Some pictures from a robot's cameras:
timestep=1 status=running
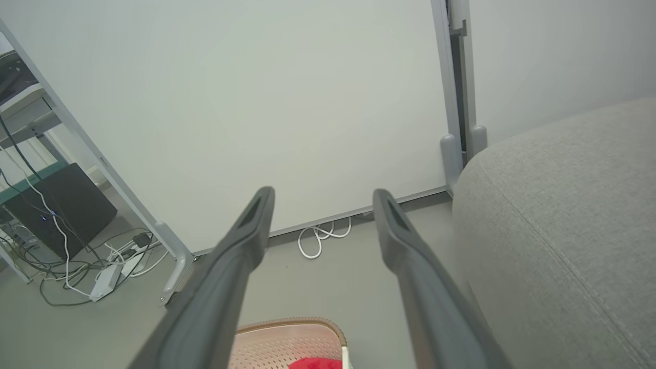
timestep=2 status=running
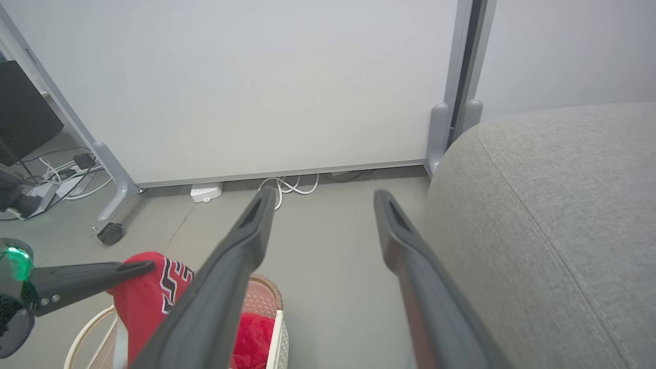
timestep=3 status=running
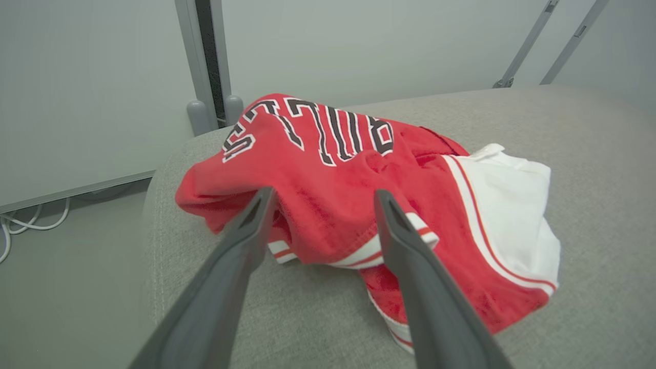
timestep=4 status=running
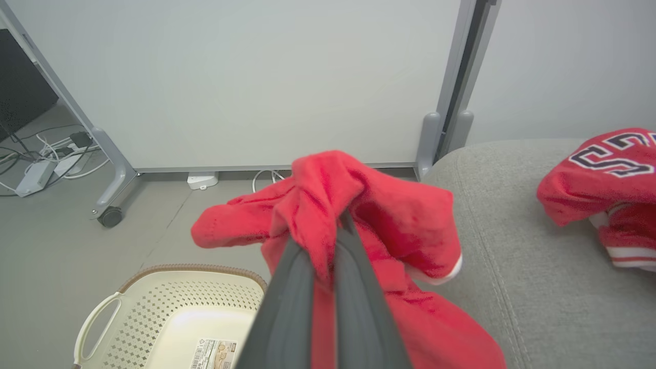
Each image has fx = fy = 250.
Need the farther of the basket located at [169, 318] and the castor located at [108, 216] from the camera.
the castor
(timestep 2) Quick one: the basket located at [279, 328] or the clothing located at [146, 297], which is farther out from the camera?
the basket
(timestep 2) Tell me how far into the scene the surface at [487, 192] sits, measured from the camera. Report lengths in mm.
258 mm
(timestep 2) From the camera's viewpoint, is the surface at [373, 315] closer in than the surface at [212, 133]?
yes
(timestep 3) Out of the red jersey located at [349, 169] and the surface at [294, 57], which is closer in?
the red jersey located at [349, 169]
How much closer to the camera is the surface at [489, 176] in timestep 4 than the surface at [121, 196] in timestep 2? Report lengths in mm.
466 mm
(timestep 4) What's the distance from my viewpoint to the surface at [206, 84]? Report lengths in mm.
603 mm
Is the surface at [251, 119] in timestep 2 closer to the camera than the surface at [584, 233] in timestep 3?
no
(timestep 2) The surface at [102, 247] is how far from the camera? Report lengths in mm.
718 mm
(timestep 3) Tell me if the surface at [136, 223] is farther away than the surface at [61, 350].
yes
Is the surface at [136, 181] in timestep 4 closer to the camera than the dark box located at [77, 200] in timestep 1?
yes
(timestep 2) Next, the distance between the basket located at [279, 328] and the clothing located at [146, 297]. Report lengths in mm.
176 mm
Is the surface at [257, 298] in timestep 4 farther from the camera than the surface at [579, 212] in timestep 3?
yes
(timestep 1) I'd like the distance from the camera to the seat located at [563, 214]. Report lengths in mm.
239 mm
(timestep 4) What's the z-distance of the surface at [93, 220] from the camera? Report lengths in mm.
780 mm
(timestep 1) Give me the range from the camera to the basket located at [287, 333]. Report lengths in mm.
484 mm
